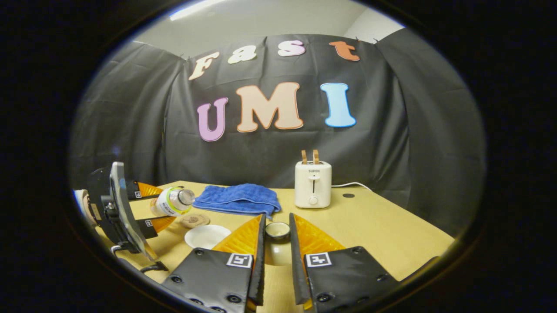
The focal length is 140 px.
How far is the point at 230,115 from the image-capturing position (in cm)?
79.4

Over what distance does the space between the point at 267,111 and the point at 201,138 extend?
505 millimetres

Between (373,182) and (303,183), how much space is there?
0.454m

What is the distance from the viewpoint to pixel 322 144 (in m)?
0.712

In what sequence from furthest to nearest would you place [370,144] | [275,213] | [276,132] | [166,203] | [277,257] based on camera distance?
[276,132], [370,144], [275,213], [166,203], [277,257]

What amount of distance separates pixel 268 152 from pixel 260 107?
30.3cm

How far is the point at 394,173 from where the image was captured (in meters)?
0.563

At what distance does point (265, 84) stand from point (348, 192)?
2.754 feet

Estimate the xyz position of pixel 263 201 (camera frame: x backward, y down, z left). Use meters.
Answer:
(-0.454, 0.161, 0.054)

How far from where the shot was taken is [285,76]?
2.373 ft

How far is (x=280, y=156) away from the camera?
0.763m

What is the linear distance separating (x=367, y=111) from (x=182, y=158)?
1267 mm

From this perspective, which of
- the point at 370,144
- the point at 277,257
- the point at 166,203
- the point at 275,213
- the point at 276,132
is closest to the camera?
the point at 277,257

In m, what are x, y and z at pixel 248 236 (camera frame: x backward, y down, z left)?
(-0.096, 0.071, 0.025)

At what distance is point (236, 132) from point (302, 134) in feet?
1.278

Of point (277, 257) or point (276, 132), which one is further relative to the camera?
point (276, 132)

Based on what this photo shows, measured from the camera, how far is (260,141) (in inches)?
30.44

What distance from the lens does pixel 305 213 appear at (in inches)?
16.61

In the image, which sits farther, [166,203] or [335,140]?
[335,140]

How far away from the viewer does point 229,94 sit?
79.2 cm

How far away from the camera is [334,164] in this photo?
2.206 ft

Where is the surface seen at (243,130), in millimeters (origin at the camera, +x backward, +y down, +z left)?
(-780, -196, 209)

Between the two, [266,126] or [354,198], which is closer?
[354,198]
